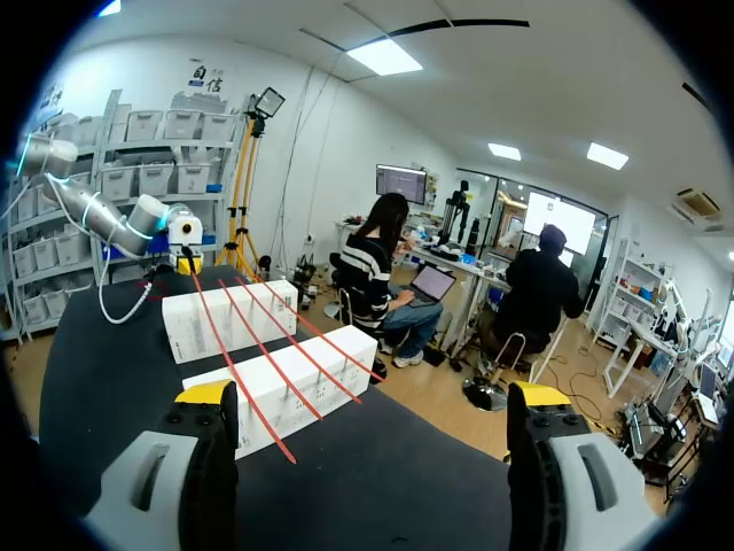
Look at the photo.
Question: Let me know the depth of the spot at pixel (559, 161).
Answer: around 283 centimetres

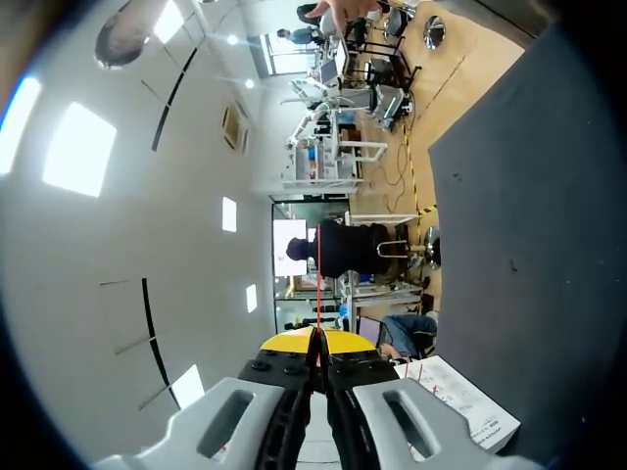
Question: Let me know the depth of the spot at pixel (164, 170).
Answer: around 168 centimetres

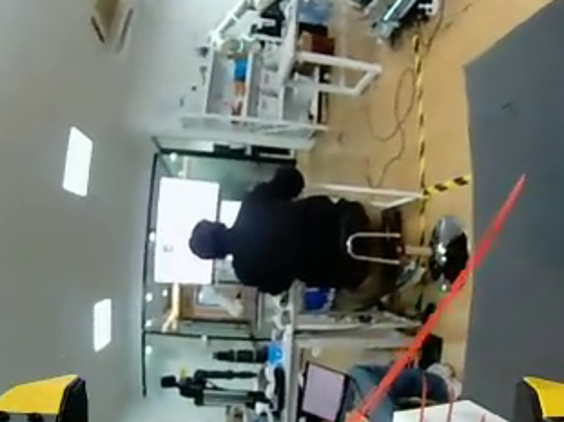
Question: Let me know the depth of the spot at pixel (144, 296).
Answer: around 586 centimetres

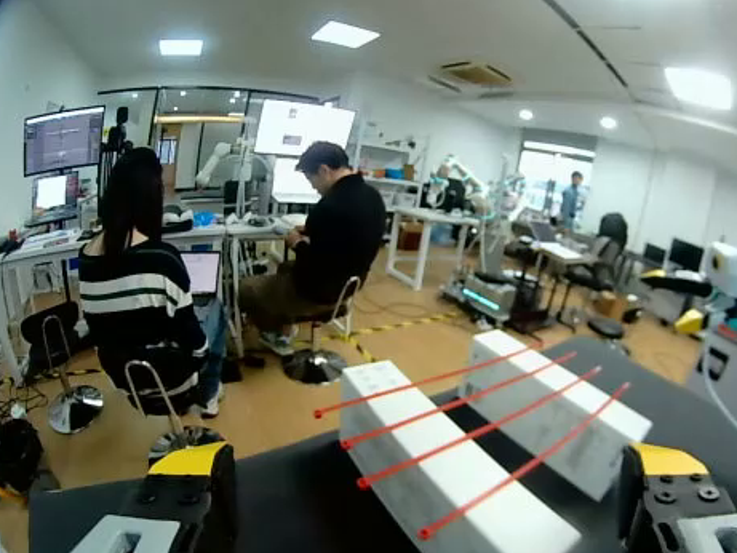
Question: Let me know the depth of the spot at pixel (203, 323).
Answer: around 113 centimetres

